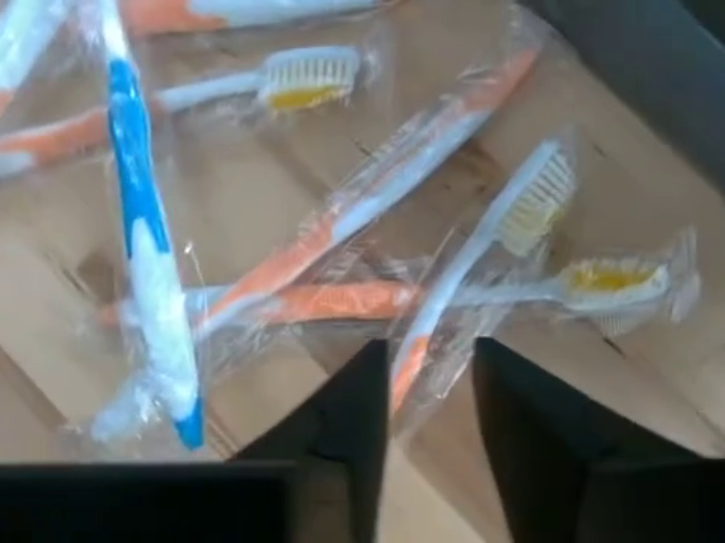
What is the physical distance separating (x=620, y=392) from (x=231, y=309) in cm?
12.5

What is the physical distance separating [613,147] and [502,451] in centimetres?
10.2

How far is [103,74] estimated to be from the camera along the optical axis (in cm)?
16.7

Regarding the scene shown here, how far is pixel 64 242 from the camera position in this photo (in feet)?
0.59

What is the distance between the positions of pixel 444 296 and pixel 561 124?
6.2cm

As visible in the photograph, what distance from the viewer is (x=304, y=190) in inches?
6.26

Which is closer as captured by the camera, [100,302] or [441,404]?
[441,404]

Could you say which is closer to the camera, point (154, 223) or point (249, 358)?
point (154, 223)

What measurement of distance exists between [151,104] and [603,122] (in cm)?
14.3

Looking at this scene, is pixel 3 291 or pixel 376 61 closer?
pixel 376 61

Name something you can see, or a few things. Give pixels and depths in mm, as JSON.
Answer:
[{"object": "blue toothbrush", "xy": [148, 272], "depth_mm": 149}, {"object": "orange-and-white wrapped toothbrush", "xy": [467, 254], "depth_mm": 144}]

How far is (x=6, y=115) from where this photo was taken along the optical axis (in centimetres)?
17.1

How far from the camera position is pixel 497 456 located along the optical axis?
8.7 cm

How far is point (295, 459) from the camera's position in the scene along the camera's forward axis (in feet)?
0.19

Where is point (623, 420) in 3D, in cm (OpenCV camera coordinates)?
(3.6, 2.1, 6.5)

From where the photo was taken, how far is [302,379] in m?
0.17

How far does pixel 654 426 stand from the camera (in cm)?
14.5

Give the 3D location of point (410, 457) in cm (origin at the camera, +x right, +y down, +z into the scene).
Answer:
(1.6, 6.2, 16.1)
